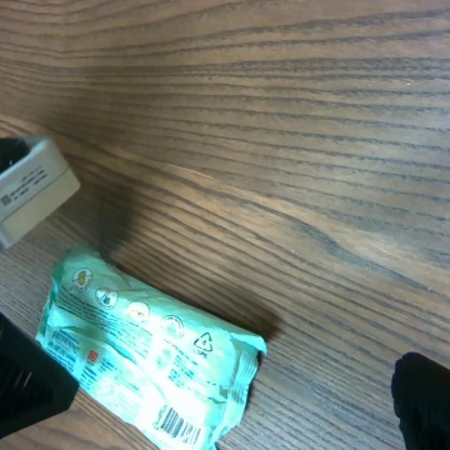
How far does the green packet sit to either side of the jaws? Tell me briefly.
About 2.0 cm to the left, I think.
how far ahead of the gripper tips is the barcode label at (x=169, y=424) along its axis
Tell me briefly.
6.5 cm forward.
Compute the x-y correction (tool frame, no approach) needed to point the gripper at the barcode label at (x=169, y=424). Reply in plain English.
1.5 cm to the left and 9.8 cm down, then it's aligned.
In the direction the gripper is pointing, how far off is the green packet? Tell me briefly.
About 7.8 cm.
